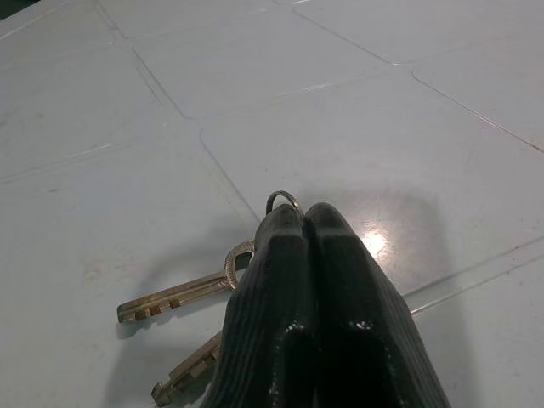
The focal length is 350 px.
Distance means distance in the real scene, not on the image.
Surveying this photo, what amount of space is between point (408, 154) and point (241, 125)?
0.229ft

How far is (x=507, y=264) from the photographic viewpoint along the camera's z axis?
0.328 feet

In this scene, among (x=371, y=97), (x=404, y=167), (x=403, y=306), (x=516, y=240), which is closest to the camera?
(x=403, y=306)

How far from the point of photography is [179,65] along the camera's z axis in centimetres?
19.3

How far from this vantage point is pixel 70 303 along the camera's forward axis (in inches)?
3.90

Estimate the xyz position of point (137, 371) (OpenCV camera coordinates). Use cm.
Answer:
(-3.4, 4.2, 8.6)

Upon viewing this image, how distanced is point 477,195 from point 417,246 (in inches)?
1.28

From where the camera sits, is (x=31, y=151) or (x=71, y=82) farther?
(x=71, y=82)

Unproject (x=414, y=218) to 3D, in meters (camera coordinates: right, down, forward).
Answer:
(0.046, 0.005, 0.113)

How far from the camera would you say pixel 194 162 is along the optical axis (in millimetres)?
136

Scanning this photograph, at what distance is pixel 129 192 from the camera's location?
0.418 ft

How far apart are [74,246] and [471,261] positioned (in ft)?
0.40

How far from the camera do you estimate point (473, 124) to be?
0.474ft

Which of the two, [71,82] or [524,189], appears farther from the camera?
[71,82]

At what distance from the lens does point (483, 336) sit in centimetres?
8.7

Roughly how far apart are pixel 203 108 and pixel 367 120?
0.246ft

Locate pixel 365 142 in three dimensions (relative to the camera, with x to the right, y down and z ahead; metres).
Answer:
(0.037, -0.024, 0.140)

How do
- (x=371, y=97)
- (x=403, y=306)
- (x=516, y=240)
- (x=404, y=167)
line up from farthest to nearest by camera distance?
(x=371, y=97), (x=404, y=167), (x=516, y=240), (x=403, y=306)

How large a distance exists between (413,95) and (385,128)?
31 millimetres

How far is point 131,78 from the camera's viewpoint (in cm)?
18.6

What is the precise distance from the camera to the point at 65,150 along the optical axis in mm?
147

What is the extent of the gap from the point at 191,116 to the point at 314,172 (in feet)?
0.22

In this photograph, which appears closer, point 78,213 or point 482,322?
point 482,322
